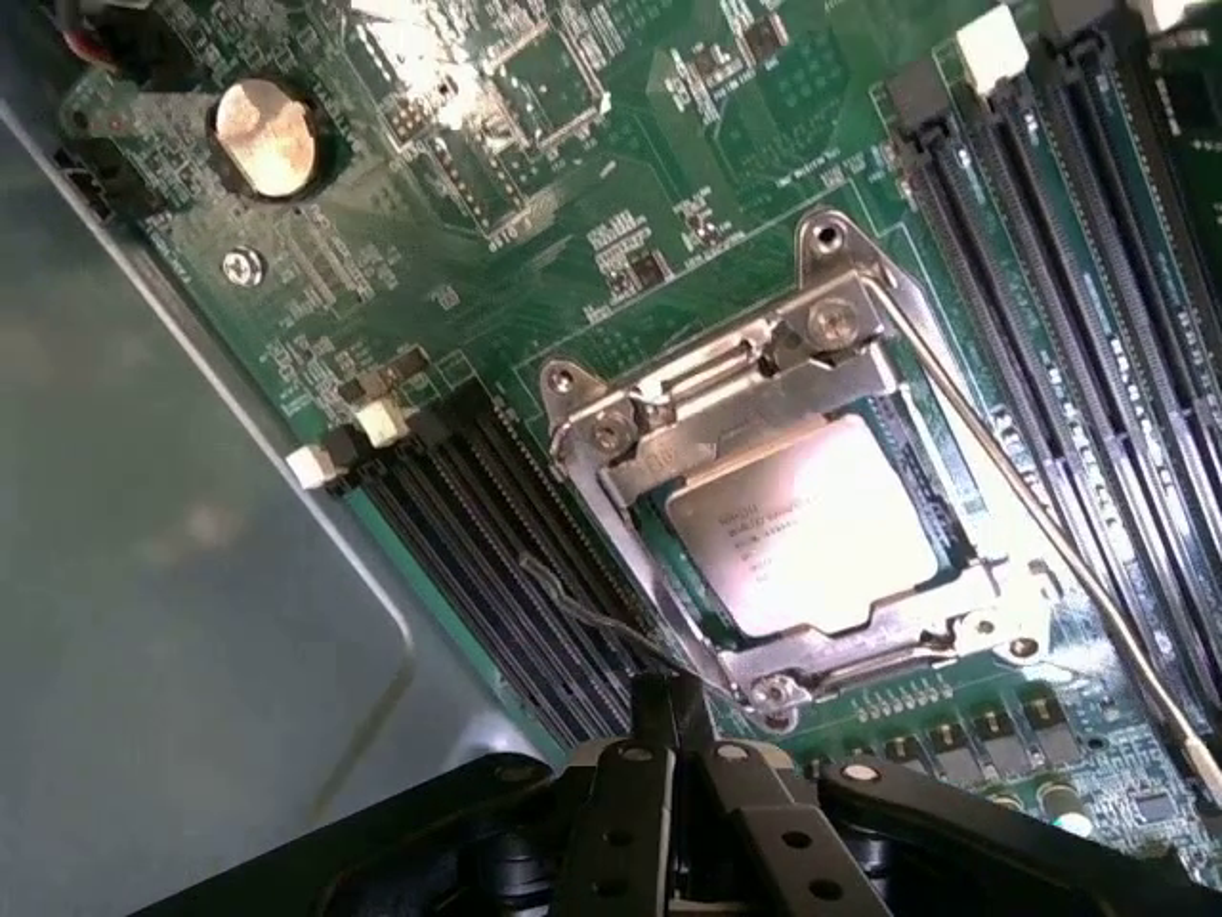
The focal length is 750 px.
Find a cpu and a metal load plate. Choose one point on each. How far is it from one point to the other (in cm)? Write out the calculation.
Cpu: pixel (812, 526), depth: about 14.6 cm
Metal load plate: pixel (764, 363), depth: about 13.8 cm
Difference across the image: about 3.2 cm
Depth difference = 14.6 - 13.8 = 0.8 cm
Total distance = sqrt(difference across the image^2 + depth difference^2) = sqrt(3.2^2 + 0.8^2) = 3.3 cm
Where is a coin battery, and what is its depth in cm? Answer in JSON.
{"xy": [262, 138], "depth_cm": 13.7}
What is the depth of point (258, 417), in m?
0.17
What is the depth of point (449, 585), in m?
0.18
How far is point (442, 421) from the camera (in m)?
0.14
